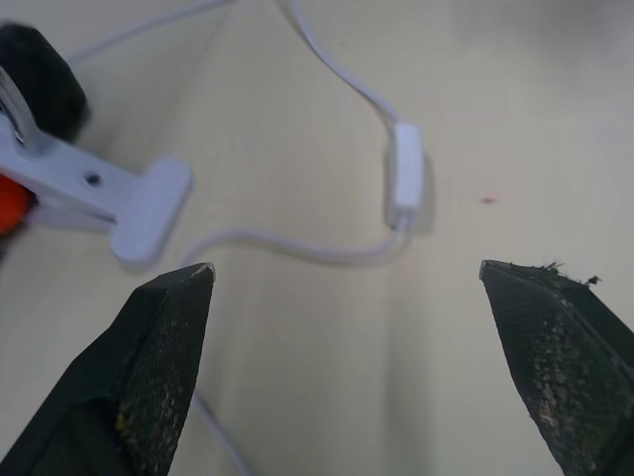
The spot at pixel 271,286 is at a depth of 21.3 cm.
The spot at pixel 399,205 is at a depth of 20.5 cm.
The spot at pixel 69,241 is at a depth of 24.2 cm.
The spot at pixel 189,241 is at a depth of 23.4 cm.
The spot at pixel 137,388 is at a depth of 6.2 cm.
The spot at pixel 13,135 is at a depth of 20.9 cm.
